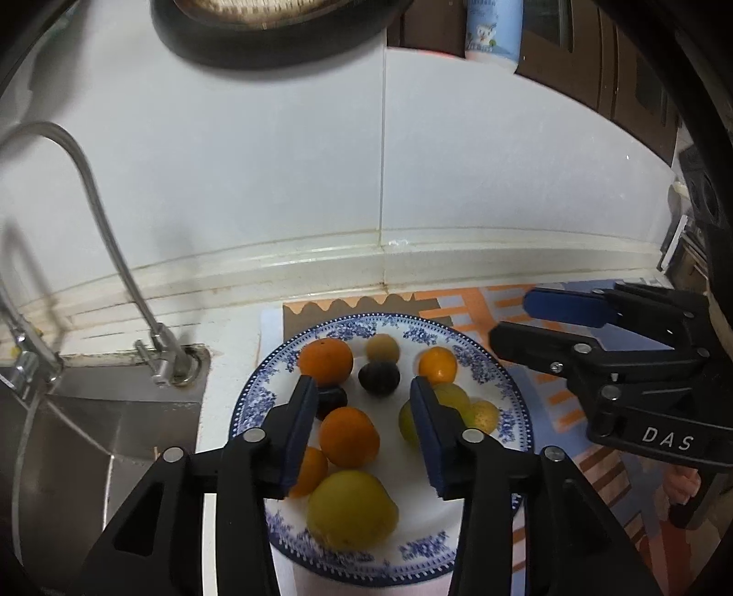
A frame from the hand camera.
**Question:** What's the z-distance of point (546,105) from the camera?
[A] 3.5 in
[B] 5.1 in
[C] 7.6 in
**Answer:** C

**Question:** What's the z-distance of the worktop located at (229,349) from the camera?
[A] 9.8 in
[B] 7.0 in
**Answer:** A

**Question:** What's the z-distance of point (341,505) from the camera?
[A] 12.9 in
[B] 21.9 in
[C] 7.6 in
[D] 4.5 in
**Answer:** D

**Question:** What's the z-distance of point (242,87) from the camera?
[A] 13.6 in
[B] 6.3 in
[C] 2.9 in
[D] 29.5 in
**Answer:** B

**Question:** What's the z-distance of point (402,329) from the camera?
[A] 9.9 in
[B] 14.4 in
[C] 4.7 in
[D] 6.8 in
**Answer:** A

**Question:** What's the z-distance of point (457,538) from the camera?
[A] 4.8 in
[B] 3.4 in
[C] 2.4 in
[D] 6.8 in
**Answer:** A

